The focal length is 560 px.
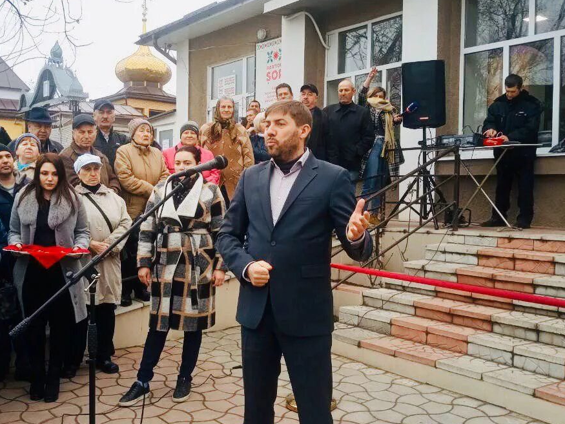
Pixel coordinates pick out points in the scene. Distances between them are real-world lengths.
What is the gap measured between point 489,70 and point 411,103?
1.87 m

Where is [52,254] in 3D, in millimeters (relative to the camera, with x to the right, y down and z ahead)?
(-1829, 337, 4314)

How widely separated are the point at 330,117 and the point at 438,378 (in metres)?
4.28

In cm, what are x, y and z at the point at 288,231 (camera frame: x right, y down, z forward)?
(3, 10, 287)

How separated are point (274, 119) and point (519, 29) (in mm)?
6905

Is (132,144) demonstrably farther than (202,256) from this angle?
Yes

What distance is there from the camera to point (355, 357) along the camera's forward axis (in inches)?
226

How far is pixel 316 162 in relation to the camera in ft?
9.89

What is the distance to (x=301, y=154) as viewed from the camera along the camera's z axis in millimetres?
3054

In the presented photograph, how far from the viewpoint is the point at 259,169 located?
3.13m

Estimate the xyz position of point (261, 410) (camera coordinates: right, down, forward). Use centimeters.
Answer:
(-11, 103, 292)

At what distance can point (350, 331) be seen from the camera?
615 centimetres

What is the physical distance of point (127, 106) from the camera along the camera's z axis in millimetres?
26622

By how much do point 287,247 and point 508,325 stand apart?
3.35 m

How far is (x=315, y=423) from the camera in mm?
2817

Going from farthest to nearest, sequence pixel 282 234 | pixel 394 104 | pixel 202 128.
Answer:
pixel 394 104 → pixel 202 128 → pixel 282 234

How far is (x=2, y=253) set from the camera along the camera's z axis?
4.50 meters

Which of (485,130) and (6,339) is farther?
(485,130)

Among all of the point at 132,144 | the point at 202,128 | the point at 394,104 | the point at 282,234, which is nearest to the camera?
the point at 282,234

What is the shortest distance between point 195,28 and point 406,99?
7.36 meters

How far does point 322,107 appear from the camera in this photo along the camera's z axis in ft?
36.6

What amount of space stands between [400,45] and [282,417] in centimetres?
741
